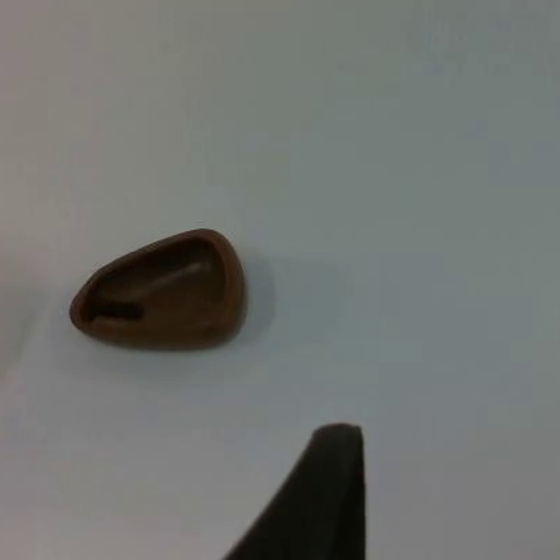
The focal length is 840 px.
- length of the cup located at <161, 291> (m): 0.09
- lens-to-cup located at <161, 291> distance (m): 0.48
